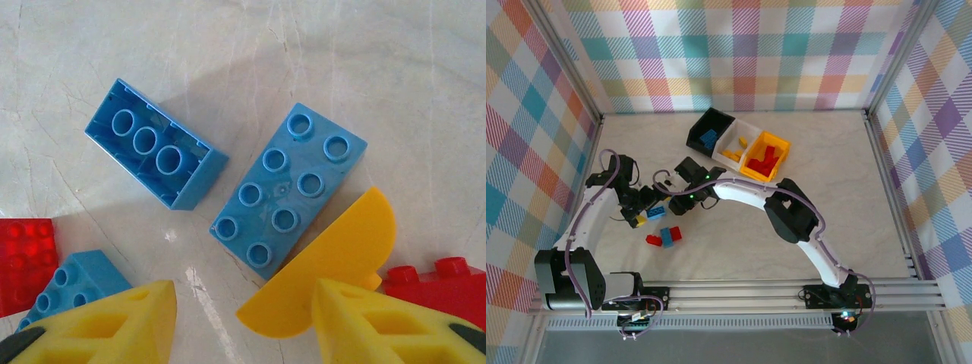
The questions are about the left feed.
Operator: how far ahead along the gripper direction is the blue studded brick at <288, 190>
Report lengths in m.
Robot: 0.03
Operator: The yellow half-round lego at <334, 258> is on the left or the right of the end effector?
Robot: right
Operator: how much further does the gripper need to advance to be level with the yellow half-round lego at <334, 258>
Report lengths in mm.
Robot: 6
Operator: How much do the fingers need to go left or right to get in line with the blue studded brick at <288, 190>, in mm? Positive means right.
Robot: 17
